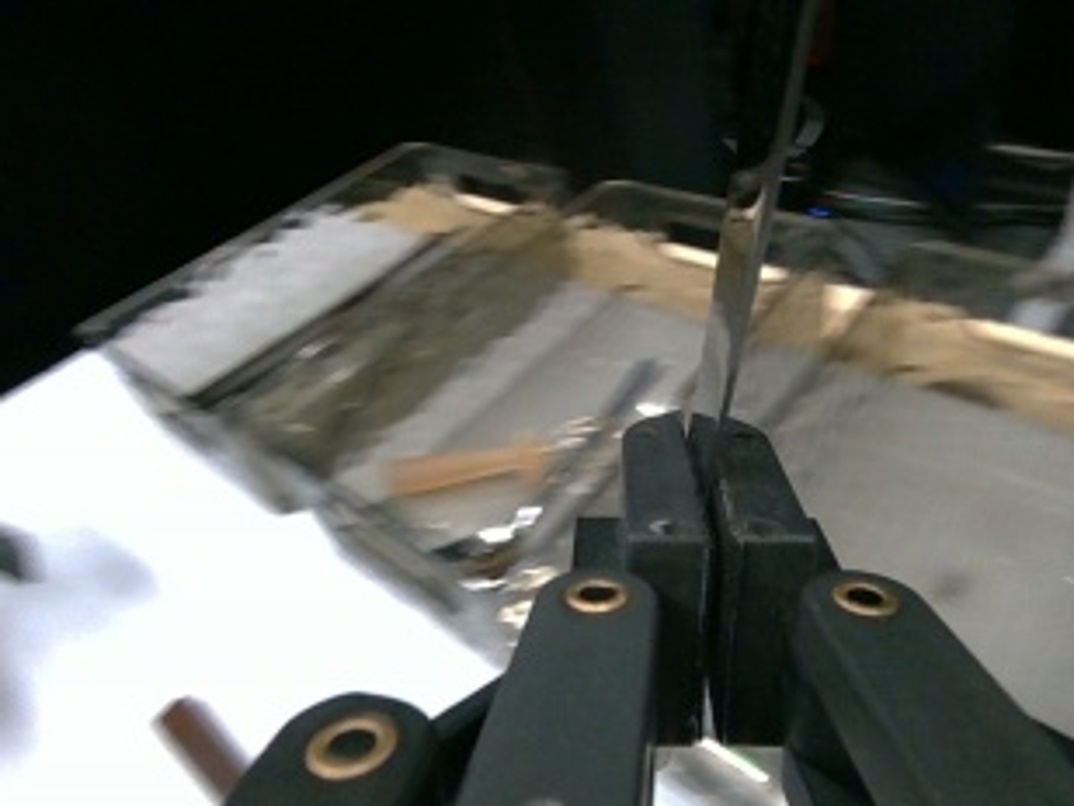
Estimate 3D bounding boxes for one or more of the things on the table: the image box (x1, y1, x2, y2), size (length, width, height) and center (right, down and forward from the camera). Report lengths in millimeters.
brown wooden stick: [386, 441, 553, 497]; [82, 24, 15]; [-37, 32, 401] mm

